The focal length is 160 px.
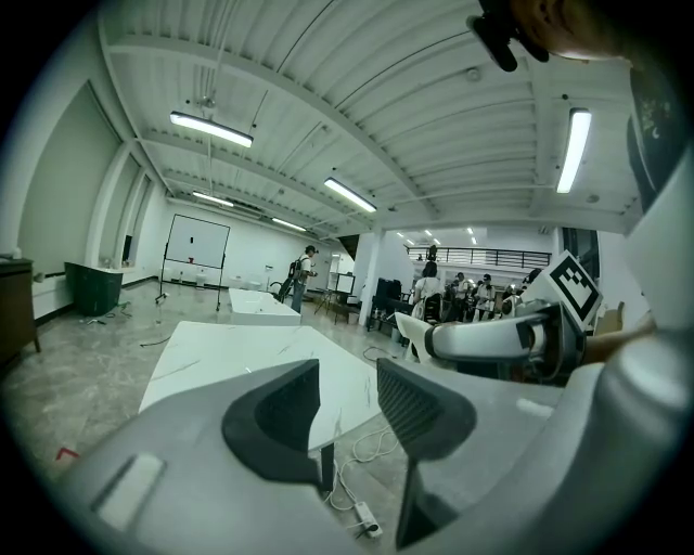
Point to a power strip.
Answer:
(364, 521)

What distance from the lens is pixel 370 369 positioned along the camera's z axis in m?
0.591

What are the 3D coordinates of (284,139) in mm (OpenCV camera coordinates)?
(-927, -2038, 1894)

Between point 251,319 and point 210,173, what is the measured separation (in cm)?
362.8

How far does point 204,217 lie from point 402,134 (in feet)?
18.687

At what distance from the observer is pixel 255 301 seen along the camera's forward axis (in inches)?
88.33

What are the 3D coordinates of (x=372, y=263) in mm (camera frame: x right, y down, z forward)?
(651, -339, 4203)

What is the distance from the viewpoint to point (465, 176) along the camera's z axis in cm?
188.3

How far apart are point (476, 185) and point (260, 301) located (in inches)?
151.98

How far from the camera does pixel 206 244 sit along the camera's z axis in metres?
2.689

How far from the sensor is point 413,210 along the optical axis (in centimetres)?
344.2

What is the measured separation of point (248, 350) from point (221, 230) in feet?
11.421

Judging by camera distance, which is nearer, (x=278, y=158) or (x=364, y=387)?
(x=364, y=387)

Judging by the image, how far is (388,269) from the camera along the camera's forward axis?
4731 mm

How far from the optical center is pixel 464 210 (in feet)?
8.820

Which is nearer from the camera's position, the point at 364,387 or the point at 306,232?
the point at 364,387

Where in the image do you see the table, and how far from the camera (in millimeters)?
(239, 348), 523 millimeters

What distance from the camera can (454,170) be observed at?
1862 millimetres

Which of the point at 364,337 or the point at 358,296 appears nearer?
the point at 364,337
